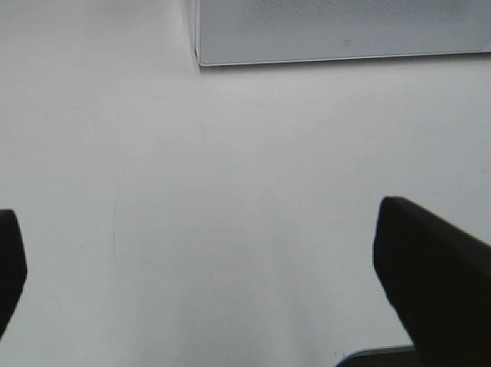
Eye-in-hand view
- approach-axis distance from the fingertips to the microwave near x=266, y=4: 39.8 cm
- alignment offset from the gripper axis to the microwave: Right: 7.6 cm / up: 4.1 cm
